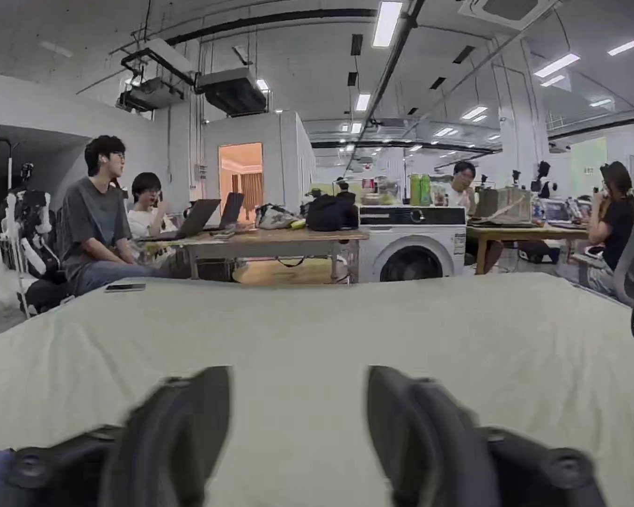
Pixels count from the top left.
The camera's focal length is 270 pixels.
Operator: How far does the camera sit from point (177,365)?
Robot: 0.431 m
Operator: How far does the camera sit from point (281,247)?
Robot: 1.232 m
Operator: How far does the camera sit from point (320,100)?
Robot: 7.697 m
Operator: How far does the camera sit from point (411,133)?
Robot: 7.918 m
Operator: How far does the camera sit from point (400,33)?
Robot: 3.167 m
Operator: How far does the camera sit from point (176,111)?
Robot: 5.019 m
